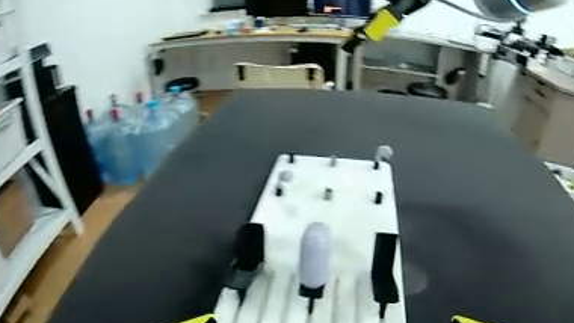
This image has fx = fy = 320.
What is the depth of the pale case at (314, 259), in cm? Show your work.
Real size ≈ 5.3 cm
Opposite edges: (312, 289), (317, 222)
Apparent size = √((317 − 312)² + (289 − 222)²) = 67 px
Depth = focal length × real size / apparent size = 320 × 5.3 / 67 = 25.3 cm
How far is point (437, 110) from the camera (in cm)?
68.3
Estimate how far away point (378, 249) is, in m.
0.27
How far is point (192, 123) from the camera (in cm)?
178.7
